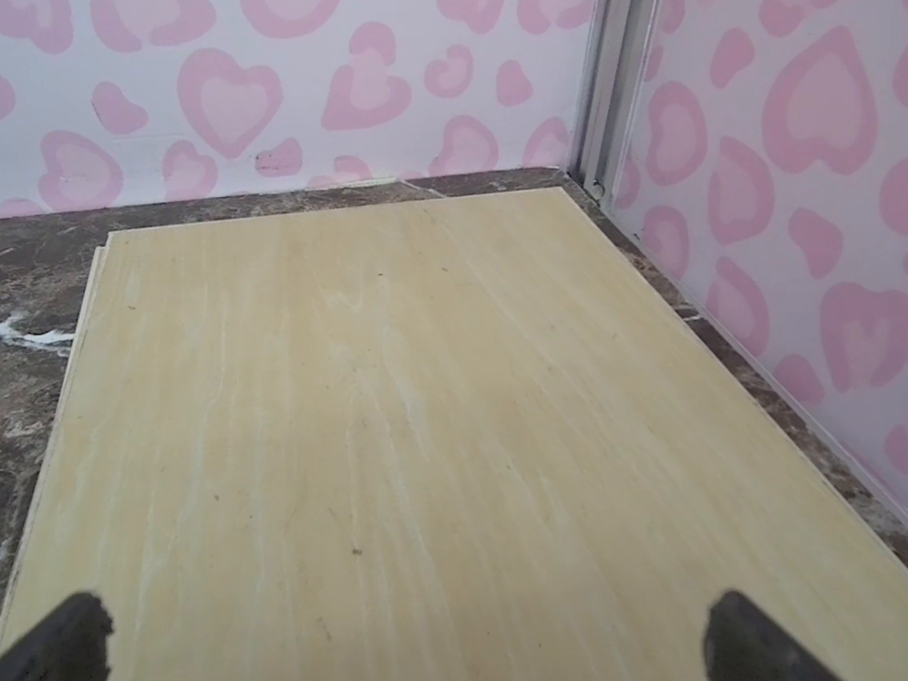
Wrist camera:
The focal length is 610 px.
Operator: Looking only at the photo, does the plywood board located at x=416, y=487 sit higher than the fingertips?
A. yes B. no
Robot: A
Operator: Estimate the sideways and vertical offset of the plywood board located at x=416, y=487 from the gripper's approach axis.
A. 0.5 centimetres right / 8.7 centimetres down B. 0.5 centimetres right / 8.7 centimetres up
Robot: A
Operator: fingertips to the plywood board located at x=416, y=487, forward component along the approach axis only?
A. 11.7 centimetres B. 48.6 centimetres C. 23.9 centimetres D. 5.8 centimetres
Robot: A
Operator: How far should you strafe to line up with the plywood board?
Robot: 0.5 centimetres right.
